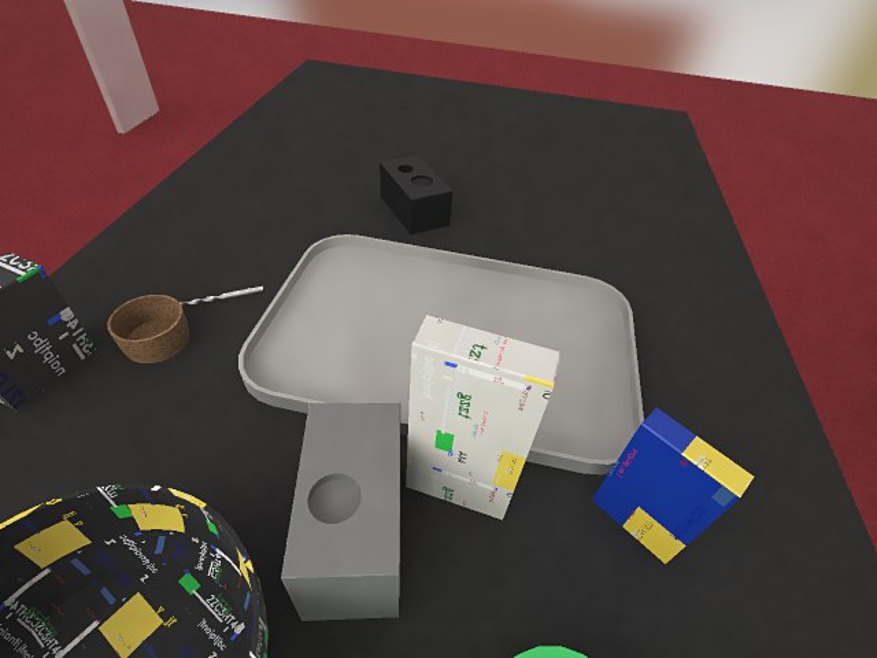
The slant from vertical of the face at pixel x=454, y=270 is 88 deg.
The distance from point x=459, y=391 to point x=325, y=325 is 19.7 cm.
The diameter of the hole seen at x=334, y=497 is 2.4 cm.
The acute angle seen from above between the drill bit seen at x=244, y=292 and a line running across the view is 22 deg.
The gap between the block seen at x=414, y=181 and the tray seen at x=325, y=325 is 3.3 cm.
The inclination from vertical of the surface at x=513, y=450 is 0 deg.
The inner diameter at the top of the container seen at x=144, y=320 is 4.4 cm.
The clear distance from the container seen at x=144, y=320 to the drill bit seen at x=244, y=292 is 1.0 cm.
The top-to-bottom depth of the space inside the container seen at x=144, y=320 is 2.2 cm.
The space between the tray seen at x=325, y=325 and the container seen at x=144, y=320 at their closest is 4.7 cm.
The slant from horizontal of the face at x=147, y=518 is 80 deg.
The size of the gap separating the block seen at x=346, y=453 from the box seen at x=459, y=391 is 0.4 cm.
